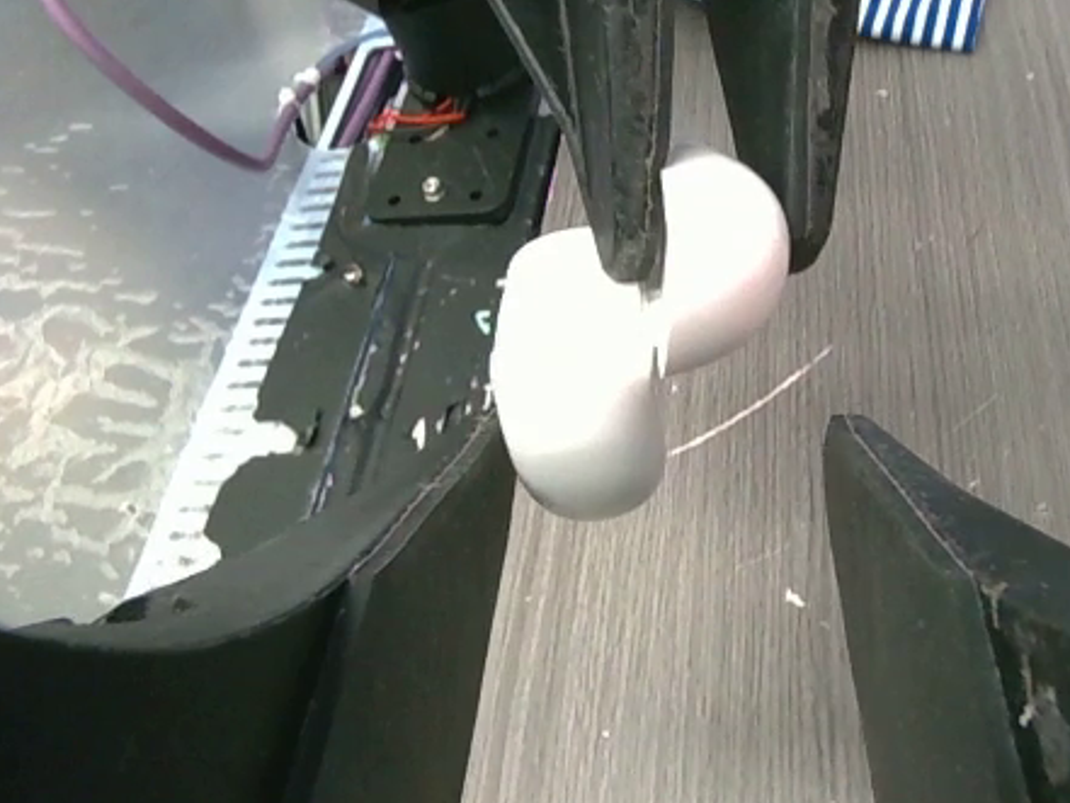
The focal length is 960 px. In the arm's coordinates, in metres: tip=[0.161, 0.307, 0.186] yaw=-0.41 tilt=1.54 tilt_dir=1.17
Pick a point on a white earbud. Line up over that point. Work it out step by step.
White earbud: pixel (588, 345)
Spot straight below the gripper: (666, 432)
Gap right in the image ≈ -0.005 m
Gap up in the image ≈ -0.010 m, ignoring height (the point only appears above the landing spot because of the viewpoint)
Image right, in the arm's axes = (cos(yaw), sin(yaw)) = (cos(-0.41), sin(-0.41)) = (0.917, -0.399)
Image up, in the arm's axes = (-sin(yaw), cos(yaw)) = (0.399, 0.917)
Move = gap right × image right + gap up × image up = -0.005 × (0.917, -0.399) + (-0.010) × (0.399, 0.917) = (-0.009, -0.007) m
Goal = tip + move = (0.161, 0.307) + (-0.009, -0.007) = (0.152, 0.300) m
Distance to move = √((-0.009)² + (-0.007)²) = 0.011 m
Lined up before moving (within 0.02 m)? 0.011 < 0.02, so yes
